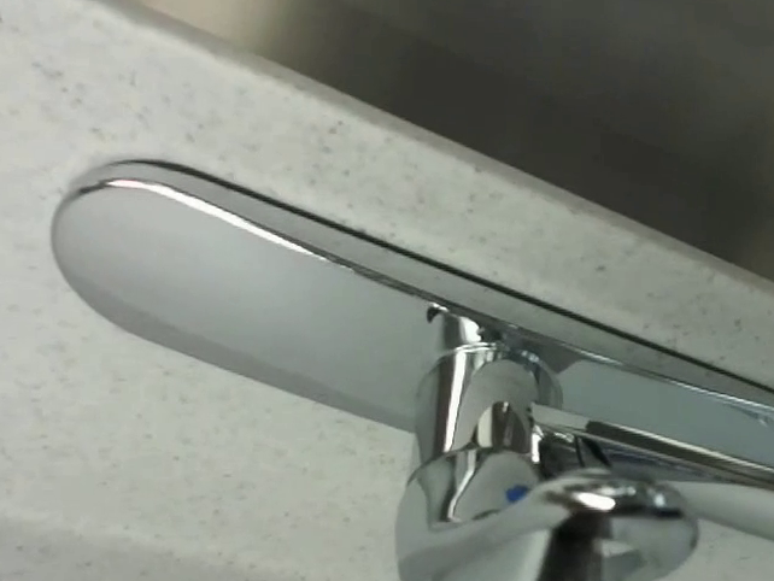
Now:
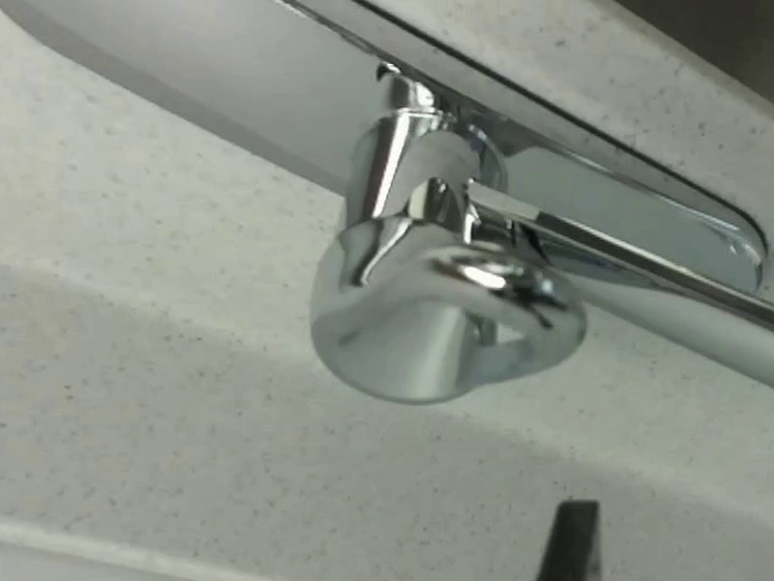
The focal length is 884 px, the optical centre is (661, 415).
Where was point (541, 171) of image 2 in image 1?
[589, 382]
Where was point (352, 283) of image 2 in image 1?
[441, 520]
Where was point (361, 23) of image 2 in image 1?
[418, 276]
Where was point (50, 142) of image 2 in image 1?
[127, 417]
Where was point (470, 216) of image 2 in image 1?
[536, 436]
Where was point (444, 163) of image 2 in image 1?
[503, 390]
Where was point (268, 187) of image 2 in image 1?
[331, 430]
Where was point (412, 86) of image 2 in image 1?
[463, 322]
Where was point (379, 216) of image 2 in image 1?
[451, 449]
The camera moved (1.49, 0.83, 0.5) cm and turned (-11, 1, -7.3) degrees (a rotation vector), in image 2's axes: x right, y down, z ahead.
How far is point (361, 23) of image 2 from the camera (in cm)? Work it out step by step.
In image 1: (418, 276)
Lens distortion: small
Without the rotation = (418, 276) rotated by (11, -1, 7.3) degrees = (420, 60)
Parallax in x = 420 - 361 = 59 px
Pixels from centre = 420 - 661 = -241 px
Depth = (focal length * move right - pixels from centre * move ahead) / parallax = (884 * 1.49 - (-241) * 0.5) / 59 = (1317.16 - (-120.5)) / 59 = 1437.66 / 59 = 24.4 cm
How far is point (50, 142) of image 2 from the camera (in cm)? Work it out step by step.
In image 1: (127, 417)
Lens distortion: small
Without the rotation = (127, 417) rotated by (11, -1, 7.3) degrees = (107, 173)
Parallax in x = 107 - 50 = 57 px
Pixels from centre = 107 - 661 = -554 px
Depth = (focal length * move right - pixels from centre * move ahead) / parallax = (884 * 1.49 - (-554) * 0.5) / 57 = (1317.16 - (-277)) / 57 = 1594.16 / 57 = 28.0 cm
